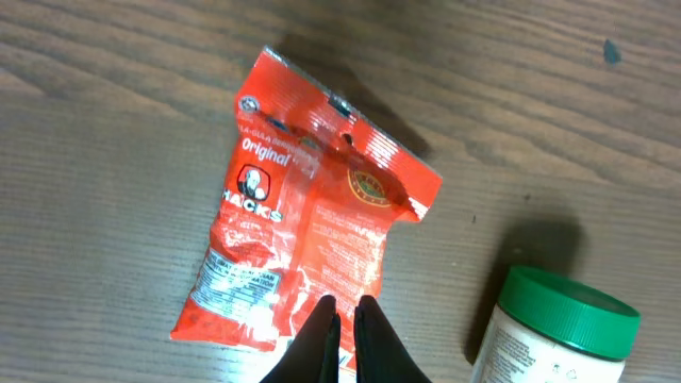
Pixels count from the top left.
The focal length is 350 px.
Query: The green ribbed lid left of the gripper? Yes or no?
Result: no
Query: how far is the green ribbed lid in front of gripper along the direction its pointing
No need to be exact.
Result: Approx. 61 millimeters.
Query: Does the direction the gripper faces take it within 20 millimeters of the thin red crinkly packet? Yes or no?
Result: yes
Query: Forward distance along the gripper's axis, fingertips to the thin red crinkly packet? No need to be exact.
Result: 91 millimeters.
